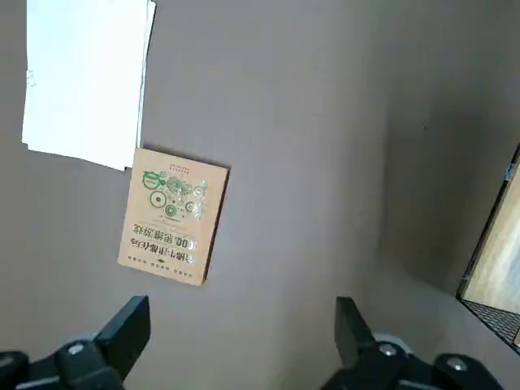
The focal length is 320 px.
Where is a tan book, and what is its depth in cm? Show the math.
Position in the image: (175, 192)
Edges: (127, 208), (216, 227)
Size in the image = √((216 − 127)² + (227 − 208)²) = 91 px
Actual size ≈ 17.5 cm
Distance from the camera = focal length × actual size ÷ size in the image = 320 × 17.5 ÷ 91 = 61.5 cm
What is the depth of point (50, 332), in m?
0.673
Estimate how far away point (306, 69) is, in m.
0.533
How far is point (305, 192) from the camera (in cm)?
57.0
